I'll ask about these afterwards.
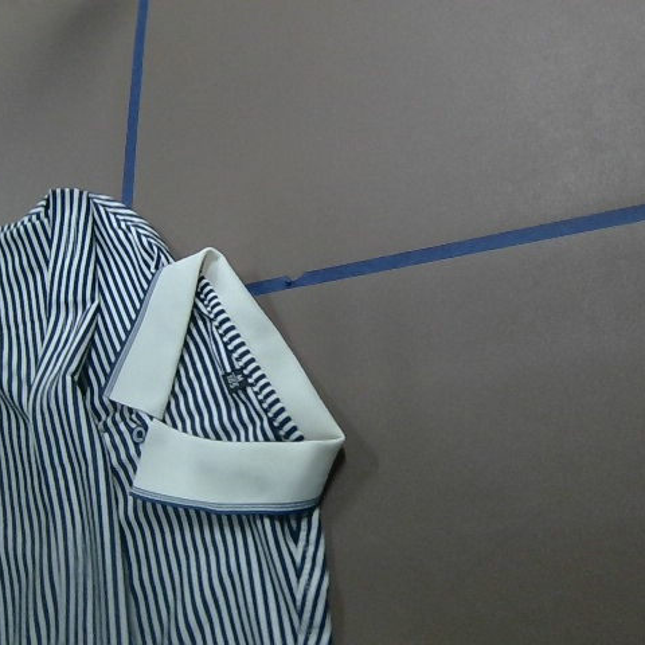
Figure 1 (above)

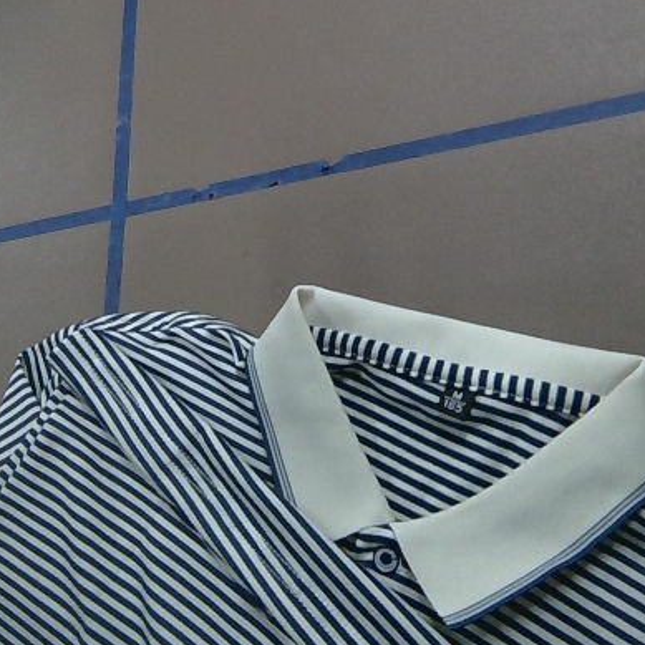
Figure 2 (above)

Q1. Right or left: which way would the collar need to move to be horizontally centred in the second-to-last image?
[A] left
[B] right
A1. [B]

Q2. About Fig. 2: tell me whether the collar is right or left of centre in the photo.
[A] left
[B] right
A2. [B]

